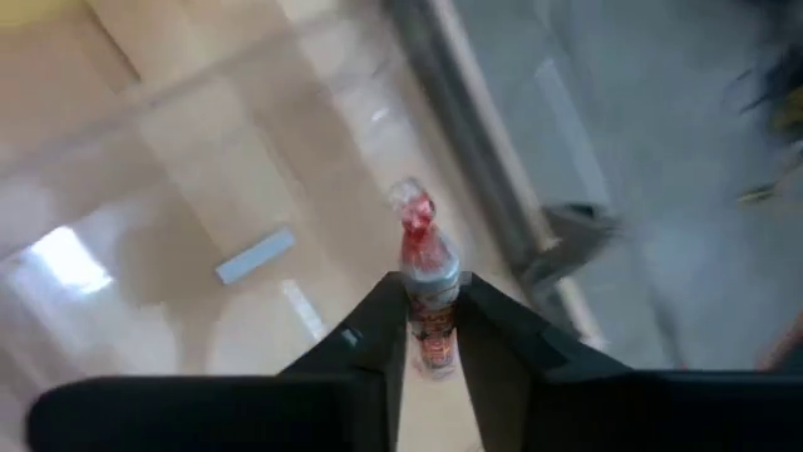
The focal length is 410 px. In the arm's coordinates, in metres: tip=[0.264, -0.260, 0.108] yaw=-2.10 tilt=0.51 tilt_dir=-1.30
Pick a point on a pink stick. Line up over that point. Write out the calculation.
Pink stick: at (427, 283)
Where the gripper would land: (338, 258)
Offset right in the picture ≈ -0.011 m, after correcting for the viewing angle (in raw pixels, the point is right of the landing spot)
Offset up in the picture ≈ 0.005 m, after correcting for the viewing angle (in raw pixels, the point is below the landing spot)
Picture right, in the arm's axes = (cos(yaw), sin(yaw)) = (cos(-2.10), sin(-2.10)) = (-0.505, -0.863)
Picture up, in the arm's axes = (-sin(yaw), cos(yaw)) = (0.863, -0.505)
Move = offset right × picture right + offset up × picture up = -0.011 × (-0.505, -0.863) + 0.005 × (0.863, -0.505) = (0.010, 0.007) m
Goal = tip + move = (0.264, -0.260) + (0.010, 0.007) = (0.274, -0.253) m
Length of the move = √(0.010² + 0.007²) = 0.012 m
Lined up before moving (within 0.02 m)? 0.012 < 0.02, so yes
